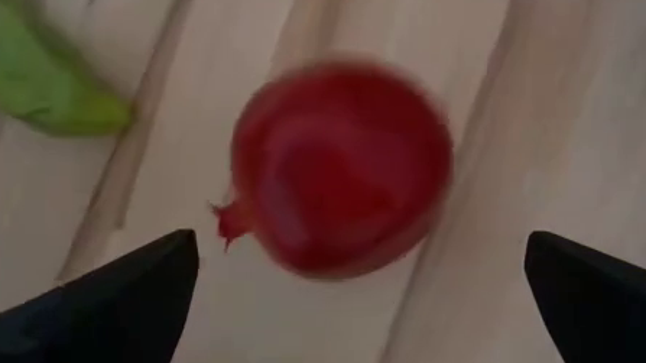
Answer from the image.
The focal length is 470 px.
nearest pick (the point at (497, 167), the round red fruit at (340, 168)) = The round red fruit at (340, 168)
the point at (481, 198) camera depth = 210 millimetres
the point at (51, 162) z distance from camera = 217 millimetres
the point at (126, 287) distance to camera = 76 millimetres
the point at (580, 201) distance from lens = 208 millimetres
estimated depth of the point at (461, 135) = 209 millimetres
sensor-to-point at (26, 207) distance = 218 millimetres
